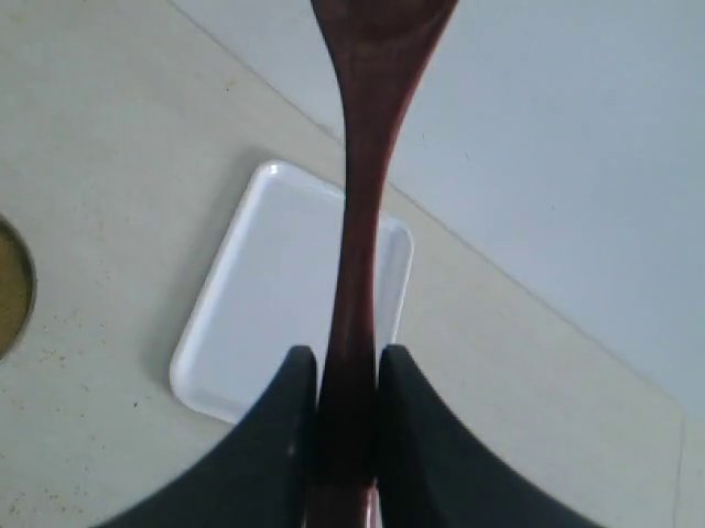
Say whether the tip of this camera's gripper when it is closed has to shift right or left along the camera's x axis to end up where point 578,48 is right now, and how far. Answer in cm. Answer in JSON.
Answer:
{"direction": "right", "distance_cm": 17.3}

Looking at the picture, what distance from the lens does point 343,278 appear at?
0.340 ft

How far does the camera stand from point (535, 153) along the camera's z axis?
509mm

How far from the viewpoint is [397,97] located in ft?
0.36

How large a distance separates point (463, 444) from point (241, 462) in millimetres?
32

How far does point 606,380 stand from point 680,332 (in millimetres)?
108

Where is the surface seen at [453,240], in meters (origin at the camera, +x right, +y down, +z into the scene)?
(0.123, -0.001, 0.649)

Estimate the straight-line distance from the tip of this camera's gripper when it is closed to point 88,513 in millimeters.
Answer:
371

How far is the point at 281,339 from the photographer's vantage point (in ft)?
1.66

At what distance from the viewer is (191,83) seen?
0.56 metres

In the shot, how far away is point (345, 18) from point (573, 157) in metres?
0.43

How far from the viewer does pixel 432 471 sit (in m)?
0.07

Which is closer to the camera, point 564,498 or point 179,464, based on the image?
point 179,464

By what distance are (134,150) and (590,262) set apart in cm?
47.8

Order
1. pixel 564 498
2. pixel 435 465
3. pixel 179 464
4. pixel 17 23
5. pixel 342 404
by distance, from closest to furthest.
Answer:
pixel 435 465 < pixel 342 404 < pixel 179 464 < pixel 17 23 < pixel 564 498

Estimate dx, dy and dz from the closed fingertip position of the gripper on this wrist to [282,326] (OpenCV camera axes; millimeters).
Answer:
(-63, 48, 390)

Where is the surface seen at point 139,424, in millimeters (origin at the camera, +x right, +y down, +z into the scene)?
(-165, 144, 429)

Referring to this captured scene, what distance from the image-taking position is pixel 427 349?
0.57 meters

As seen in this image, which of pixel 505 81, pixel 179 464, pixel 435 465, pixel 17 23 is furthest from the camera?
pixel 17 23

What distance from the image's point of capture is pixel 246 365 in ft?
1.58

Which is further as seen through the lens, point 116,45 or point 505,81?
point 116,45

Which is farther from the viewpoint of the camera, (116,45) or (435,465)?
(116,45)

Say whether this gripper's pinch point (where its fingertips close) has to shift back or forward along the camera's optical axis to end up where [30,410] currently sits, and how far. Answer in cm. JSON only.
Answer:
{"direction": "forward", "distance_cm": 28.2}

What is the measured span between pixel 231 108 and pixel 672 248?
0.46 m

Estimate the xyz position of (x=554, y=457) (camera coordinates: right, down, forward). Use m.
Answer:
(0.221, 0.234, 0.593)

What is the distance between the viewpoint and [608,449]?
0.63 metres

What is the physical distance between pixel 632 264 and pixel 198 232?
0.43 meters
